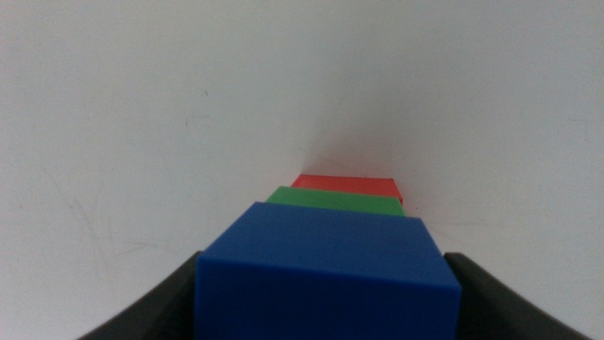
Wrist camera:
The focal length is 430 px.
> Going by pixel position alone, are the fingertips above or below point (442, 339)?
above
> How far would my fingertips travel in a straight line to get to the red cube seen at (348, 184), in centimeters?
roughly 9.5 centimeters
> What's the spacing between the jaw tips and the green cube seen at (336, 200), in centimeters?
roughly 5.8 centimeters
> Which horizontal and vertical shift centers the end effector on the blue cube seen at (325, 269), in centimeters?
0.2 centimeters to the left and 2.2 centimeters up
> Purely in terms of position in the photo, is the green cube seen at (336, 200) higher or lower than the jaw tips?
higher
